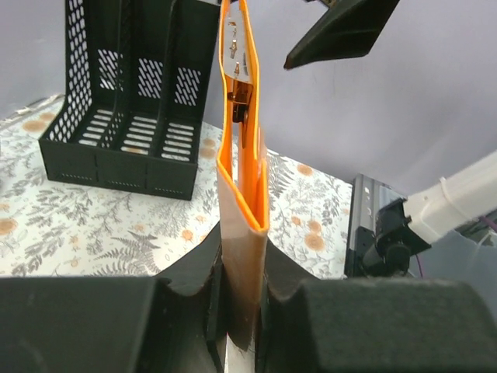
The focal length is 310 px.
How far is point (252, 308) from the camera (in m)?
0.087
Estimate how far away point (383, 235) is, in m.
0.481
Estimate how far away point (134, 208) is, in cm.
53.0
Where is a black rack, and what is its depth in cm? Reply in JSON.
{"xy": [125, 131], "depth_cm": 66.5}
